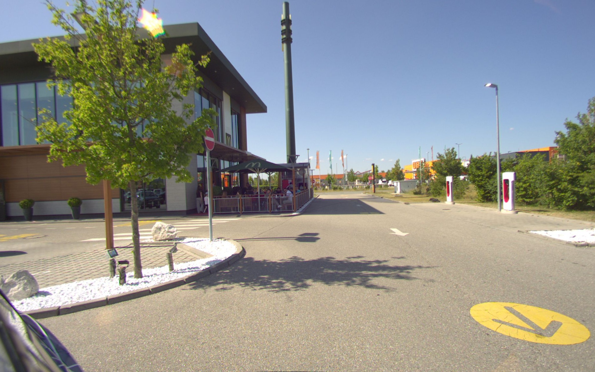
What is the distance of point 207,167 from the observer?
8.14 m

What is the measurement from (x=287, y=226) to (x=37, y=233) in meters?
10.9

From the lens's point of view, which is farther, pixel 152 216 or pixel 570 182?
pixel 152 216

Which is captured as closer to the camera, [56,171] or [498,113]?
[498,113]

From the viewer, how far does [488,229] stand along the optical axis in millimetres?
9652

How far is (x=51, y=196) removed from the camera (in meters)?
17.8

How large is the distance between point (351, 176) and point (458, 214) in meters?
63.5

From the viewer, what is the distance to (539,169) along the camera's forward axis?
1564cm

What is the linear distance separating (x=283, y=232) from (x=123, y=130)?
5615mm

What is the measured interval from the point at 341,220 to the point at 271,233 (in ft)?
14.6

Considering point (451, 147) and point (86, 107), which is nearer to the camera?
point (86, 107)

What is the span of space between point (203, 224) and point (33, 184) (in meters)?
12.1

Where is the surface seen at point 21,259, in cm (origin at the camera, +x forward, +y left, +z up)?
(774, 678, -181)

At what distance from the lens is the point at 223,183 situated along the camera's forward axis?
22.8 metres

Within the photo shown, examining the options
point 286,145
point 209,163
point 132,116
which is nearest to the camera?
point 132,116

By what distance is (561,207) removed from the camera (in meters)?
14.5

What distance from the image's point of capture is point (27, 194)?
18.0 meters

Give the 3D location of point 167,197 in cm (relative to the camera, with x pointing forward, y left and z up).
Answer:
(1699, 689, -68)

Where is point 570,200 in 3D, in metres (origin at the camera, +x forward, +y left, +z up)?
(13.77, -12.38, -0.68)

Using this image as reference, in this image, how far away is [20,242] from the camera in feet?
35.4

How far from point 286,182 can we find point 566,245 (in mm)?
22053

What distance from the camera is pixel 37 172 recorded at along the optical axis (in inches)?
705

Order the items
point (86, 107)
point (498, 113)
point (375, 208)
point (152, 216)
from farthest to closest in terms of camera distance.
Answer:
point (375, 208) > point (152, 216) > point (498, 113) > point (86, 107)
